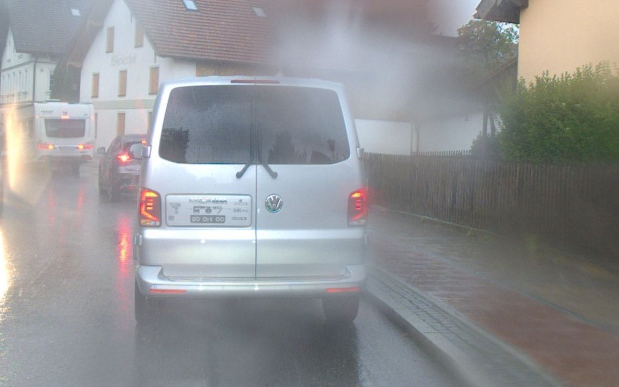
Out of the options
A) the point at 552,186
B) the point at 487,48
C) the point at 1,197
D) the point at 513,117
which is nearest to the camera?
the point at 552,186

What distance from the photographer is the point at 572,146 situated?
11.1 m

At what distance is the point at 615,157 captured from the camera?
10362 millimetres

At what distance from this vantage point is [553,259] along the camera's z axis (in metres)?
11.0

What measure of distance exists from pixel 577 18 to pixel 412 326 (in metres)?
11.4

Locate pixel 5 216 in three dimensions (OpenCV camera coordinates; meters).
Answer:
(-6.59, 0.47, 19.28)

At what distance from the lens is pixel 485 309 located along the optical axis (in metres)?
6.70

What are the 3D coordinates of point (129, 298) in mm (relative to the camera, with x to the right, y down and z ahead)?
(-1280, 709, 6387)

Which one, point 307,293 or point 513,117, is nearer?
point 307,293

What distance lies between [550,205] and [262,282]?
19.5ft

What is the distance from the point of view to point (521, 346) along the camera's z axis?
6.48m

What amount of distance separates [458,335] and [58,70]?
2088 inches

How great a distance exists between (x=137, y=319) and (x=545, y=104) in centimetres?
688

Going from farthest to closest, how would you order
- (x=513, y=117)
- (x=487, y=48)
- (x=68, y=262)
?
(x=487, y=48), (x=513, y=117), (x=68, y=262)

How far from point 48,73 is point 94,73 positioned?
53.5ft

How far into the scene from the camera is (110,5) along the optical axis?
46808mm

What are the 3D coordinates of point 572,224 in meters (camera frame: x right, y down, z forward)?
(3.15, 0.34, 10.98)

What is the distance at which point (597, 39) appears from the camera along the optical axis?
1615 centimetres

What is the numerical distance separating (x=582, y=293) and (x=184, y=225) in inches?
154

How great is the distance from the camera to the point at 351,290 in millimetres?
6703

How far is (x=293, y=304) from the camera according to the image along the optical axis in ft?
21.7

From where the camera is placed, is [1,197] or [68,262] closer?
[68,262]

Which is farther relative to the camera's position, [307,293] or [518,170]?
[518,170]
